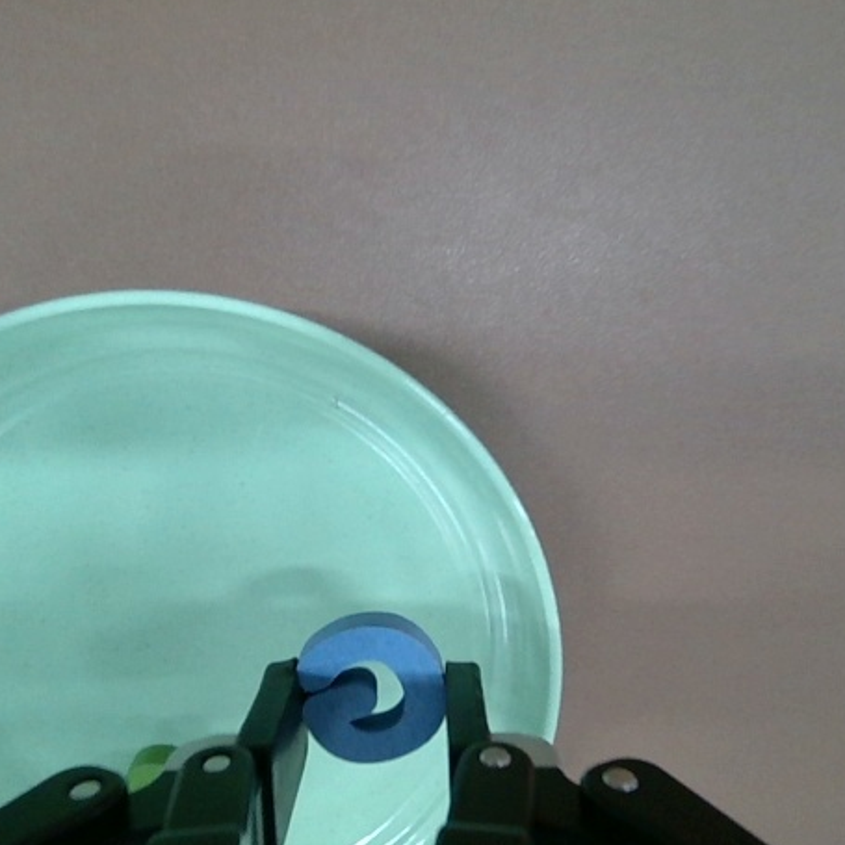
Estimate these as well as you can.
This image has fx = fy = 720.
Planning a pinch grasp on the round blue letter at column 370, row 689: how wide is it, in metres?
0.028 metres

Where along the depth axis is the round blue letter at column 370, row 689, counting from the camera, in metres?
0.149 metres

